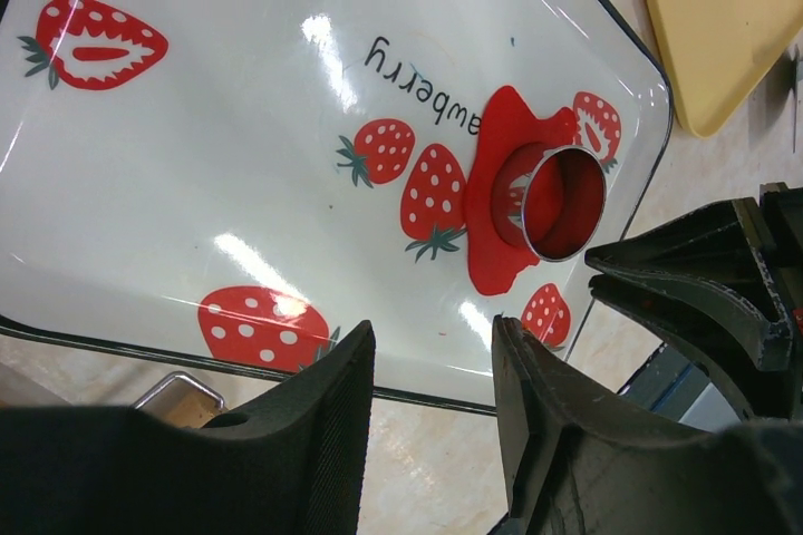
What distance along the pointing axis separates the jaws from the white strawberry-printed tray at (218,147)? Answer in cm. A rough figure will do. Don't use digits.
nine centimetres

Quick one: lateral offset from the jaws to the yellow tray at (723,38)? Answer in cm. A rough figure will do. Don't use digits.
twenty-three centimetres right

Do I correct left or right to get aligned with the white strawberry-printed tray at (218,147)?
left

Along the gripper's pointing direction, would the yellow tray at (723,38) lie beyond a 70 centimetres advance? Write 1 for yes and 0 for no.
0

